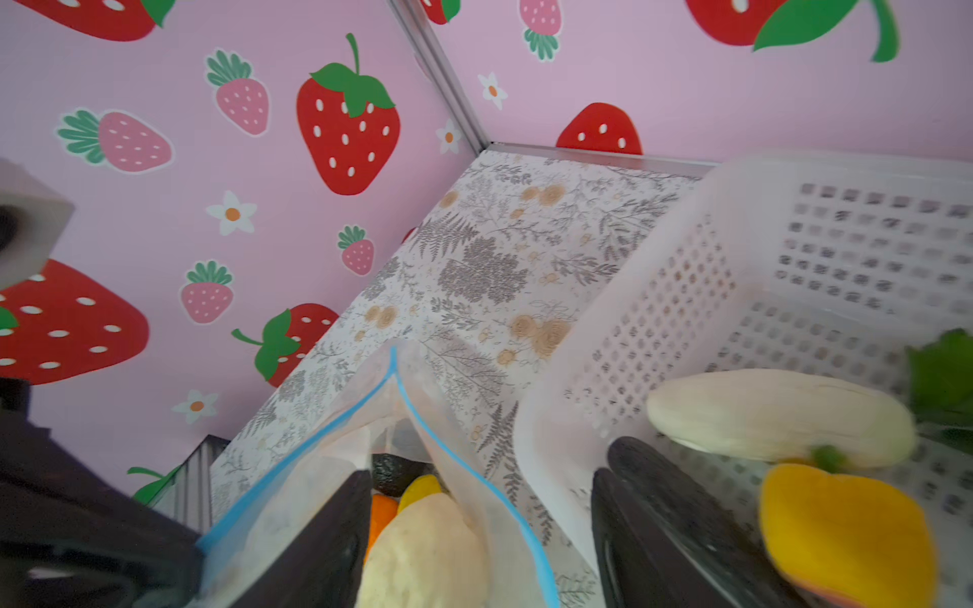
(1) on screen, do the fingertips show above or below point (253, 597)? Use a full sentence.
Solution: In the photo, the fingertips are above point (253, 597).
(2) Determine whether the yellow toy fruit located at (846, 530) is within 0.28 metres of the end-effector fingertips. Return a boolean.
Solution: true
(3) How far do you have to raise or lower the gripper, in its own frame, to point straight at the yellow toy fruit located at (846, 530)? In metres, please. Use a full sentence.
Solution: For the arm to point straight at the yellow toy fruit located at (846, 530), its up/down shift in the end effector's frame is 0.080 metres down.
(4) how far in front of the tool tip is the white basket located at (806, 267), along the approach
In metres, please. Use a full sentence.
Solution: Moving straight along its axis, the tool tip reaches the level of the white basket located at (806, 267) after 0.173 metres.
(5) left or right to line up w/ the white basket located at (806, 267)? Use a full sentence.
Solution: With the gripper as reference, the white basket located at (806, 267) sits to the right.
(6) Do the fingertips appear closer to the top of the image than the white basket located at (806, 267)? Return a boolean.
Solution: False.
